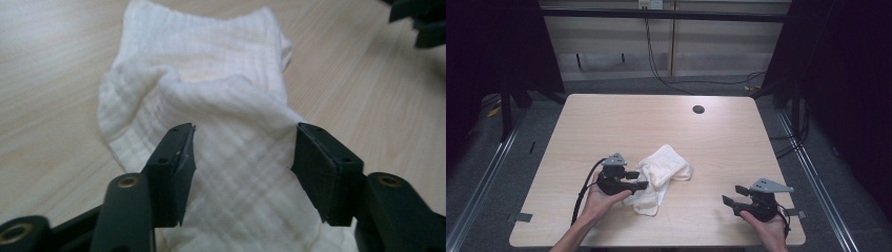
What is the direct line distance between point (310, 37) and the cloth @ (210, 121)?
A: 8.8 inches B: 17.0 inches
A
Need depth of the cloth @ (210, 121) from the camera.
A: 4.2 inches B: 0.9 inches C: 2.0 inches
A
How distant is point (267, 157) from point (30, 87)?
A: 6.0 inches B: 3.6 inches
A
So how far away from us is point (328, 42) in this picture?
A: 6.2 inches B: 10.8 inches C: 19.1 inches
B
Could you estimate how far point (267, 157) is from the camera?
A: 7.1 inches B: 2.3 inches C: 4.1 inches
C
